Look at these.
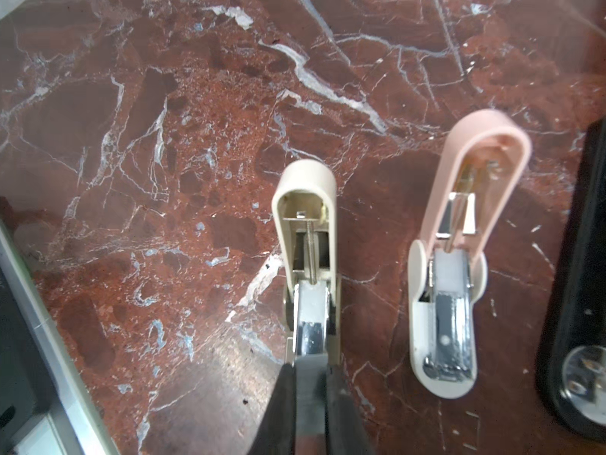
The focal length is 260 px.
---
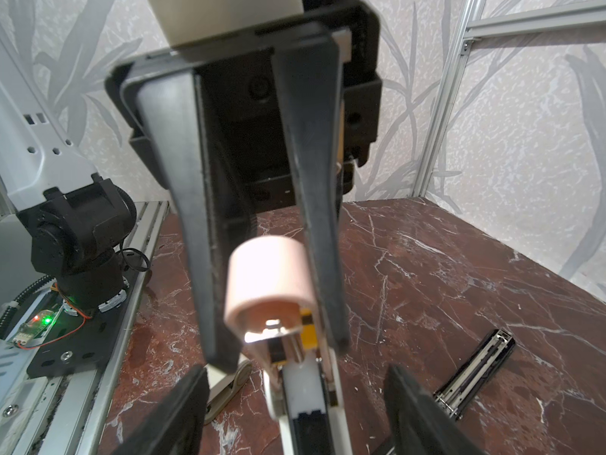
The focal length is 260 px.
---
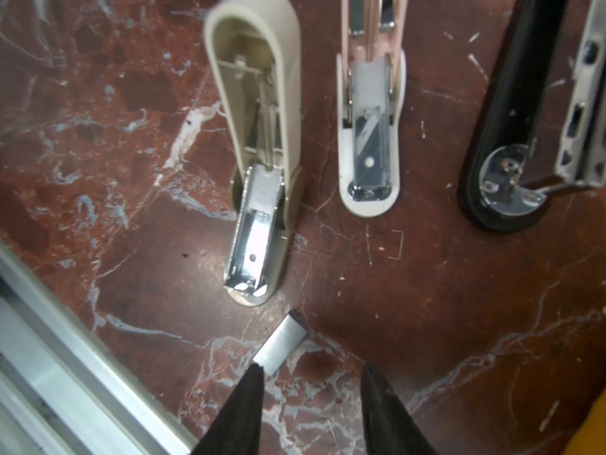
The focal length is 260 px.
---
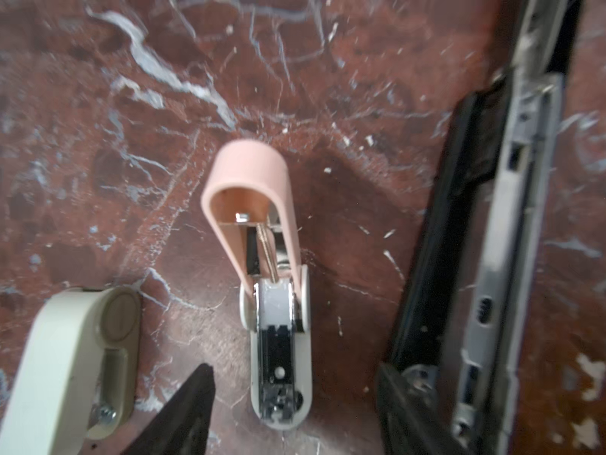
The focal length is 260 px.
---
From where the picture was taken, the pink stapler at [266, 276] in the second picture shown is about 0.06 m away.
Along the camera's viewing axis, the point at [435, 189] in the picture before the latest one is 0.12 m out.
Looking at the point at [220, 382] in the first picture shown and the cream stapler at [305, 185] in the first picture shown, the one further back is the point at [220, 382] in the first picture shown.
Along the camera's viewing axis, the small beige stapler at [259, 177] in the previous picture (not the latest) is 0.11 m out.
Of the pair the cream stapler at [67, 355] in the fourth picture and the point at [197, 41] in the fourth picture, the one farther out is the point at [197, 41] in the fourth picture.
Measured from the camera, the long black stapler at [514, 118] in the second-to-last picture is 0.11 m away.
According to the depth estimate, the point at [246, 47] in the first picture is 0.21 m from the camera.
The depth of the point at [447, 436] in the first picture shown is 0.12 m.
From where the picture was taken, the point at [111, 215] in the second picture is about 0.28 m away.
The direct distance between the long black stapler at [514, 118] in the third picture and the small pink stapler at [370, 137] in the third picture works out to 0.06 m.
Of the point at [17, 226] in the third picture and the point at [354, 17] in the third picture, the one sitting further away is the point at [17, 226] in the third picture.
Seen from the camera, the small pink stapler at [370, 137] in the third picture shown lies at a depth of 0.11 m.
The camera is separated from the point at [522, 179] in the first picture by 0.14 m.
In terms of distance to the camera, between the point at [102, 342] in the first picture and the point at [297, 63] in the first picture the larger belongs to the point at [297, 63] in the first picture.
